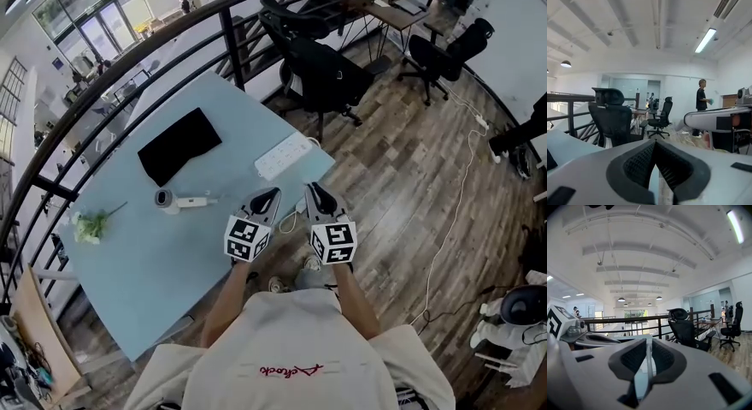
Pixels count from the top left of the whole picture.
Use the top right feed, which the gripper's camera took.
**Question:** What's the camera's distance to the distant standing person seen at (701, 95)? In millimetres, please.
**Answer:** That's 2228 millimetres.

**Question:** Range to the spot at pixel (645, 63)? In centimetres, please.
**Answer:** Close to 367.9 centimetres.

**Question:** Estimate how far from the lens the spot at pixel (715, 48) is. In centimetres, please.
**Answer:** Looks like 255.8 centimetres.

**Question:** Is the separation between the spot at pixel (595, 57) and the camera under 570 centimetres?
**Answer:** Yes

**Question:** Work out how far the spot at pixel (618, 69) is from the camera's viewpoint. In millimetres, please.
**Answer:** I'd say 3879 millimetres.

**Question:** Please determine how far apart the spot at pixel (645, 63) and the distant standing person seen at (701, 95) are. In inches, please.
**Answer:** Looks like 108.8 inches.

